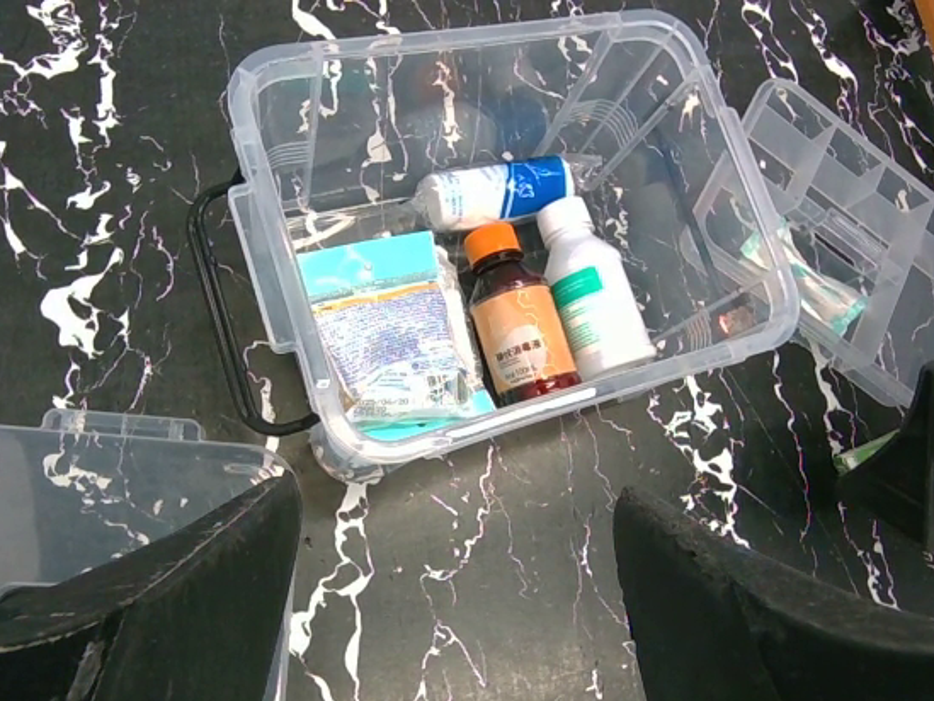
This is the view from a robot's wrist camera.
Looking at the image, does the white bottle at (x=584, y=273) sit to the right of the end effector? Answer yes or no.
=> yes
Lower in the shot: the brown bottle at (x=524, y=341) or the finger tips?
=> the finger tips
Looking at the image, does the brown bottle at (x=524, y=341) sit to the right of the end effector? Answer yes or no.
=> yes
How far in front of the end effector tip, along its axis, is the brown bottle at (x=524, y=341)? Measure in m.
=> 0.165 m
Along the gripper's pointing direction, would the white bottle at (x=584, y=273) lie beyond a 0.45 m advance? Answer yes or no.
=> no
